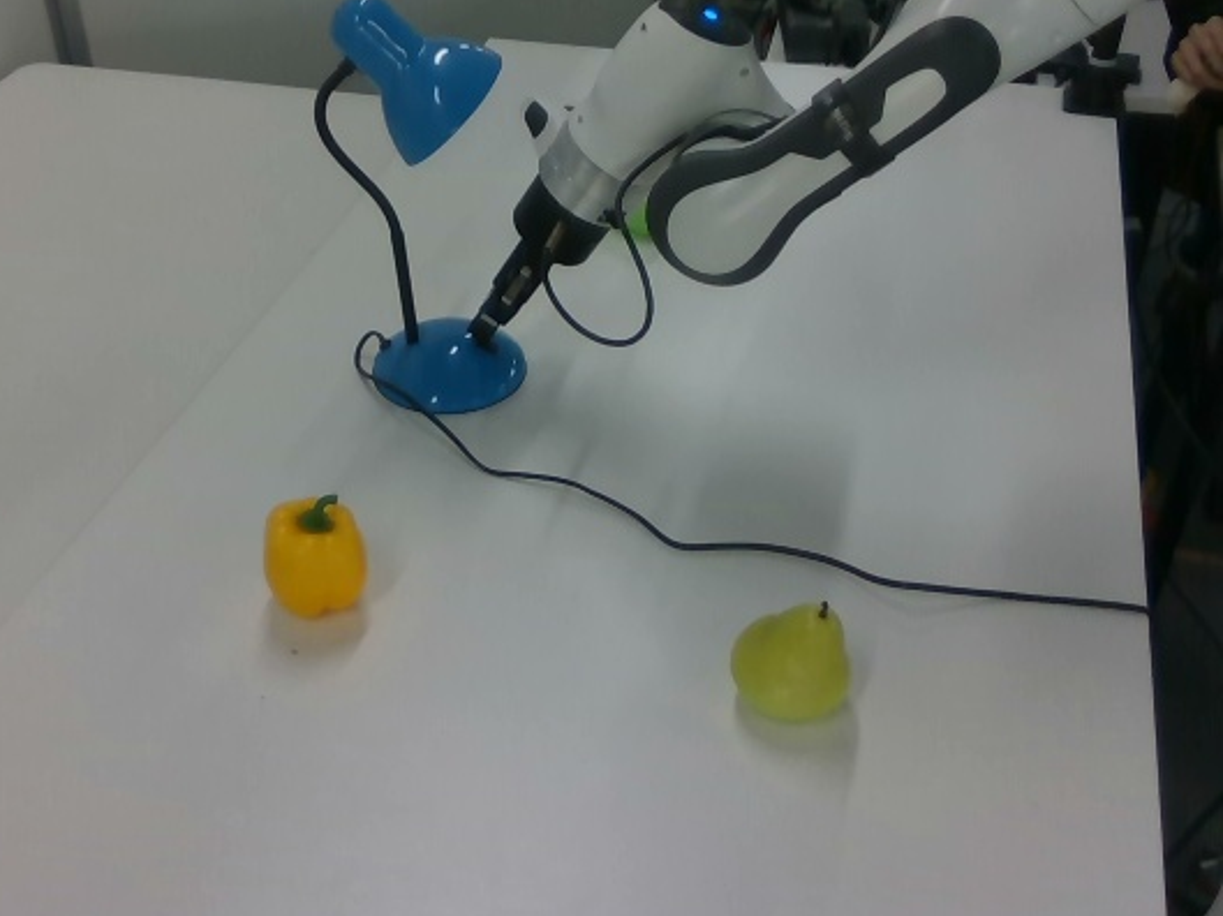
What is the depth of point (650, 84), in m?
1.025
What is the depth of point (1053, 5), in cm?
89.2
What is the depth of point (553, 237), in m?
1.133
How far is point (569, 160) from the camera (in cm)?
108.9
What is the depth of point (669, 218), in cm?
99.3
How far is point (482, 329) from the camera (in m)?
1.242
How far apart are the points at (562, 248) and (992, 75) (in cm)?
36.0
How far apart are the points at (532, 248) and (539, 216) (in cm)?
2.9
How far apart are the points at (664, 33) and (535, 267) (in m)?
0.227
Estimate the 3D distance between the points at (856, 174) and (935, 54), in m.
0.091
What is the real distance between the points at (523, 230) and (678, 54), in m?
0.205
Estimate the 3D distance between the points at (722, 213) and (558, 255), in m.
0.201
